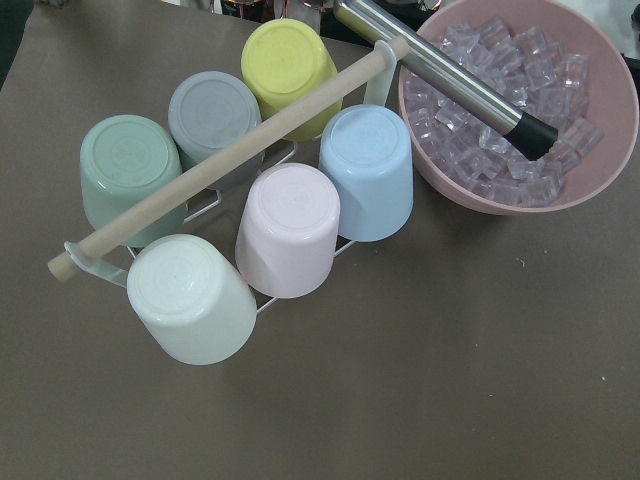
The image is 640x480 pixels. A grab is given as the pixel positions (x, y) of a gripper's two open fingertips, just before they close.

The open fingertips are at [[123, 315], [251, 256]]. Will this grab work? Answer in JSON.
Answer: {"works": true}

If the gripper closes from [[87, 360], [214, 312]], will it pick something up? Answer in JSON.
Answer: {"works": false, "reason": "finger_hits_object"}

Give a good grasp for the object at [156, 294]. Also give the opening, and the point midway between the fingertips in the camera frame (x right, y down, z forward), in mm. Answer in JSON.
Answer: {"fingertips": [[131, 324], [255, 277]], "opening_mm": 80, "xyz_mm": [-79, 36, 290]}

